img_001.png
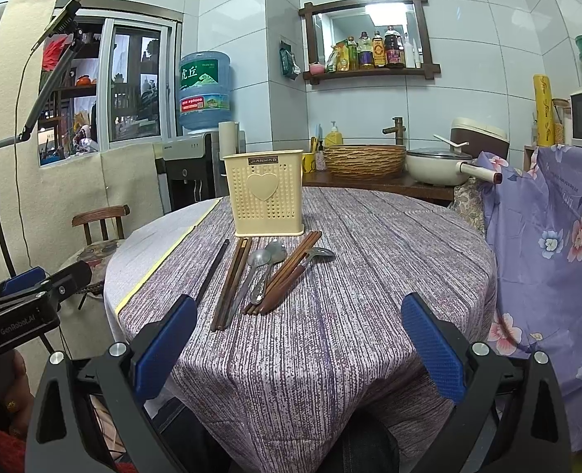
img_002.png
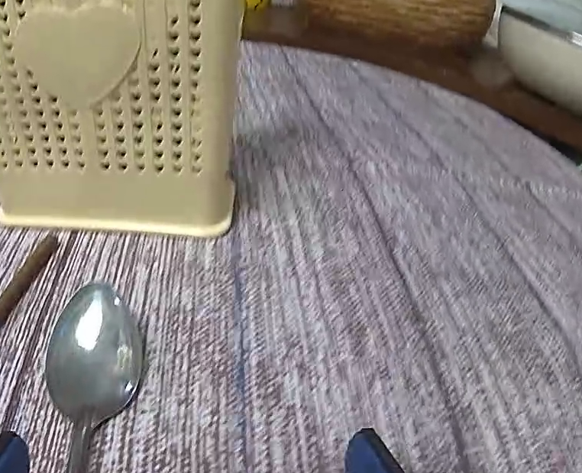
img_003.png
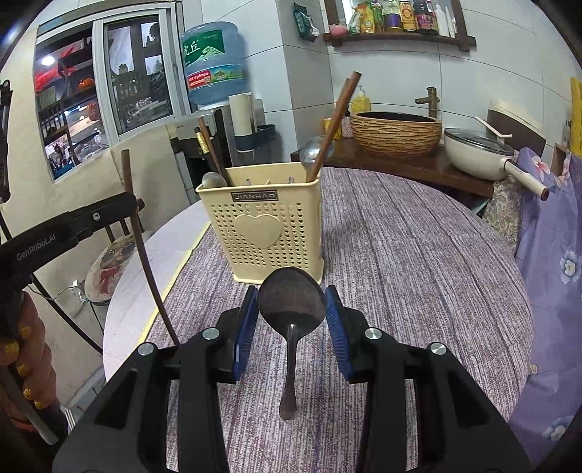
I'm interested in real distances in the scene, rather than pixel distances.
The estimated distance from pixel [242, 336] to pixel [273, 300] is 3.1 cm.
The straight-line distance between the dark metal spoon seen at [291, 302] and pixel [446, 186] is 71.2 cm.
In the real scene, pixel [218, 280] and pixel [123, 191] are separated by 80.4 cm, point to point.
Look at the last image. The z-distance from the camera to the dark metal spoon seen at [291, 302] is 10.7 cm.
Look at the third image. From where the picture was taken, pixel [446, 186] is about 58.1 cm away.
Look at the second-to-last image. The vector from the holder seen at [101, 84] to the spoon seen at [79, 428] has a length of 14.2 cm.
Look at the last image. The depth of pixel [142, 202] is 69.4 cm.
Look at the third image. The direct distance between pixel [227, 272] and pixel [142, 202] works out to 60.3 cm.
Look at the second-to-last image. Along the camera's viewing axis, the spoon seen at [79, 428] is 13.4 cm out.
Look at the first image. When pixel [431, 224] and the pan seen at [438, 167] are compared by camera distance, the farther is the pan seen at [438, 167].
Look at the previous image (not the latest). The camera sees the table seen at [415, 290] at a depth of 22.5 cm.
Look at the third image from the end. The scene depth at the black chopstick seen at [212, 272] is 35.3 cm.
